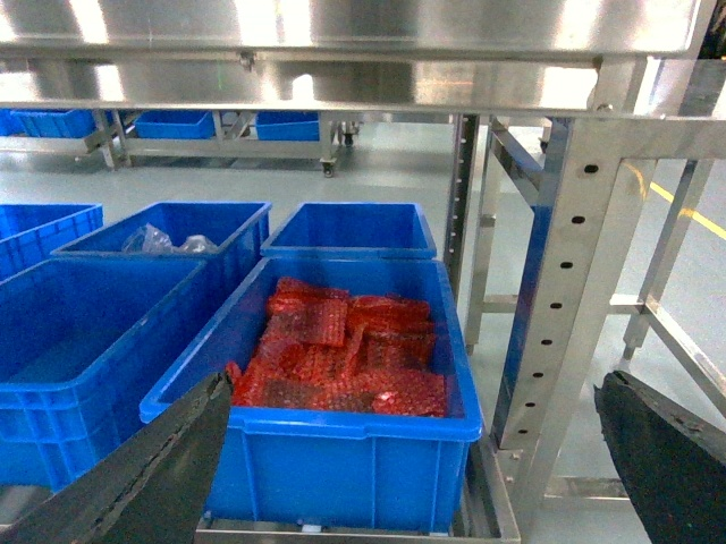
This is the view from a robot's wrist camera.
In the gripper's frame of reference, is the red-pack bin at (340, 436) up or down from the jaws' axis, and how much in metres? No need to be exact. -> 0.28 meters down.
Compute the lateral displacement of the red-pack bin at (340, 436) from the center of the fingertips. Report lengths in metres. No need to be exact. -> 0.04 meters left.
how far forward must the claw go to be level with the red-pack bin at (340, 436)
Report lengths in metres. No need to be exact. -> Approx. 0.23 meters.
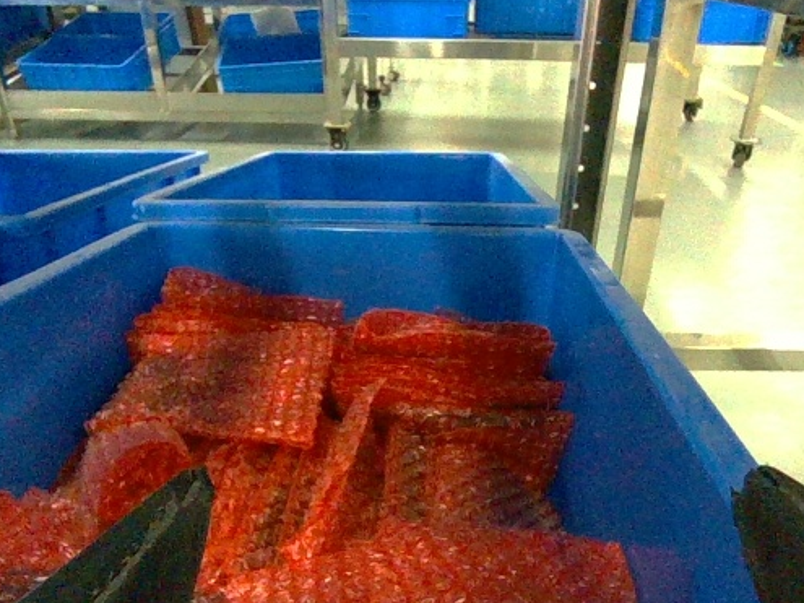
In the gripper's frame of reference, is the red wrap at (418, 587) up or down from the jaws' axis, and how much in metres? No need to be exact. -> 0.13 meters down.
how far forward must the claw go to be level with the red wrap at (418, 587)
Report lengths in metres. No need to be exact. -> Approx. 0.09 meters.
